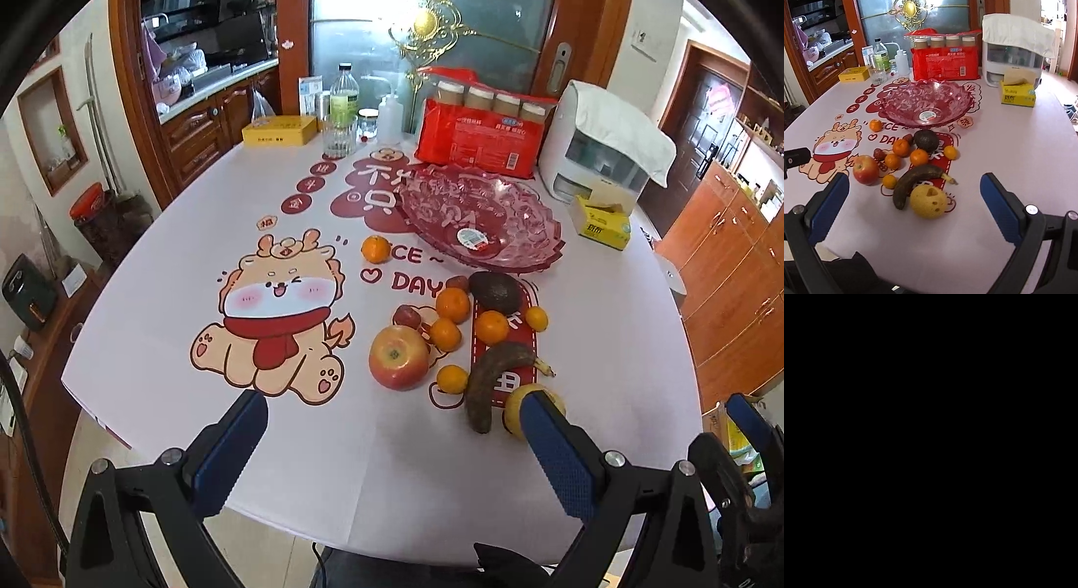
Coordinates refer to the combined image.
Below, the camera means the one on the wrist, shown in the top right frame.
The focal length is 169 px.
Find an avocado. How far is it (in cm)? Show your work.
Position in the image: (926, 140)
Opposite edges: (921, 149), (931, 130)
Apparent span = √((931 − 921)² + (149 − 130)²) = 21 px
Actual span ≈ 5.2 cm
Distance from the camera = focal length × actual span ÷ apparent span = 169 × 5.2 ÷ 21 = 41.8 cm
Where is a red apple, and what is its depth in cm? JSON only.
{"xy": [866, 169], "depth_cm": 35.6}
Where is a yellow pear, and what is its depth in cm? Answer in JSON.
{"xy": [928, 201], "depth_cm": 27.7}
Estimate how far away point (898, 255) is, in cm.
25.0
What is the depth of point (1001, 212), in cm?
8.0
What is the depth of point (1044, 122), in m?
0.445
